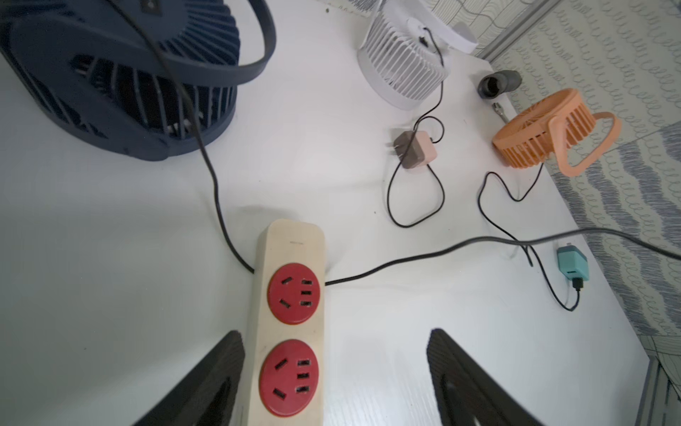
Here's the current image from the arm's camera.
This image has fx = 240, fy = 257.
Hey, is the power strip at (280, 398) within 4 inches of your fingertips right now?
Yes
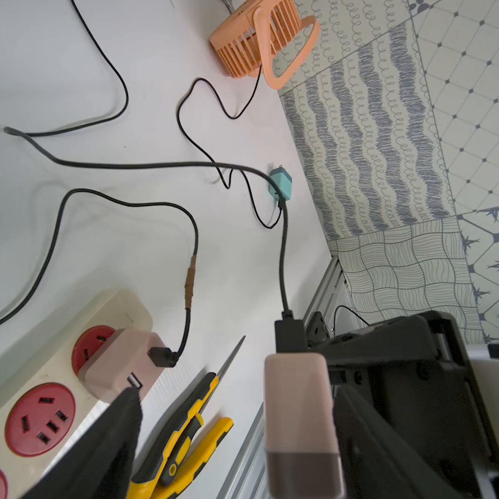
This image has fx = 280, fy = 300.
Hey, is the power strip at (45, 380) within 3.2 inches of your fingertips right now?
No
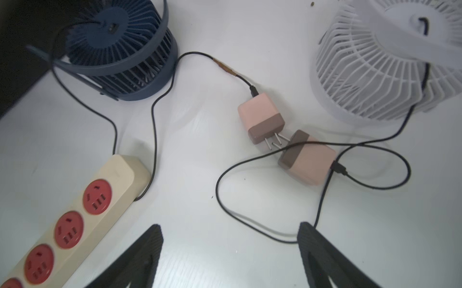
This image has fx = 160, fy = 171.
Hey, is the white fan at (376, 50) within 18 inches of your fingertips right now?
Yes
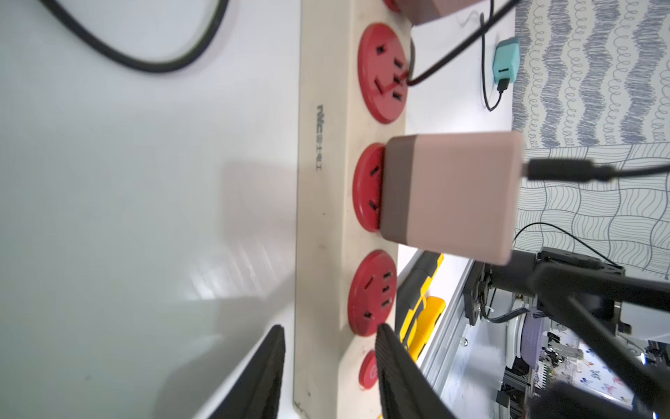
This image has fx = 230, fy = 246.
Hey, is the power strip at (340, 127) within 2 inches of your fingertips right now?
No
